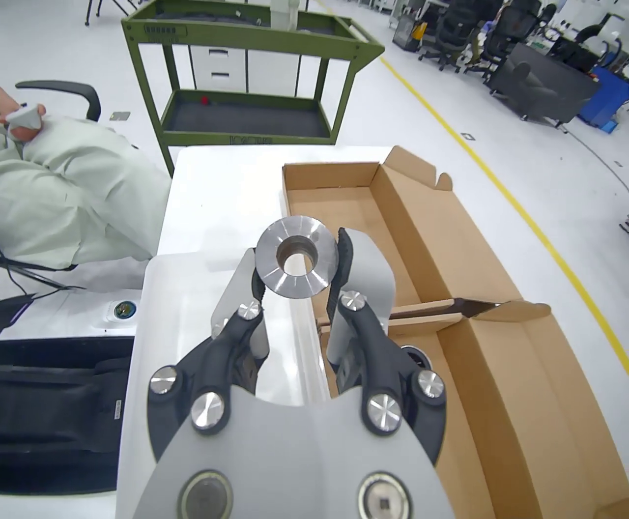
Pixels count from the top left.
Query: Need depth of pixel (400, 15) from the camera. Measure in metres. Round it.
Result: 3.54
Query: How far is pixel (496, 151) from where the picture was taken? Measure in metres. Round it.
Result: 2.06
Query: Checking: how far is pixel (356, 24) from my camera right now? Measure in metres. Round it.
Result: 0.80
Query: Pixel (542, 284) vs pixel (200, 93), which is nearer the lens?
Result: pixel (200, 93)
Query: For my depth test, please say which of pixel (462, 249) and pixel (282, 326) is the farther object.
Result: pixel (462, 249)
